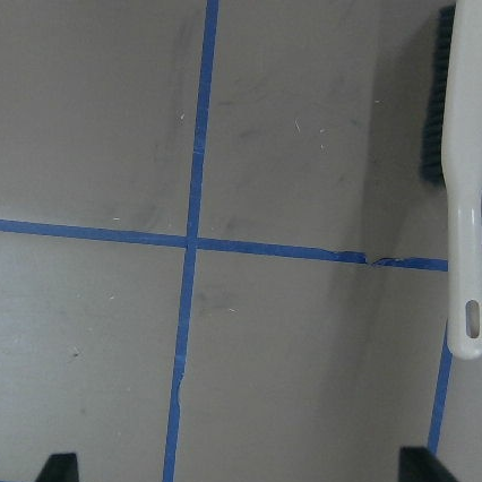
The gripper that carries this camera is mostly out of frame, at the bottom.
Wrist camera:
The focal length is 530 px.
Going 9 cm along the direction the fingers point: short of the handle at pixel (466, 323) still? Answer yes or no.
yes
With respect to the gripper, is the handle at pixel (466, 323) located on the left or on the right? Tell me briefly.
Right, as far as I can tell.
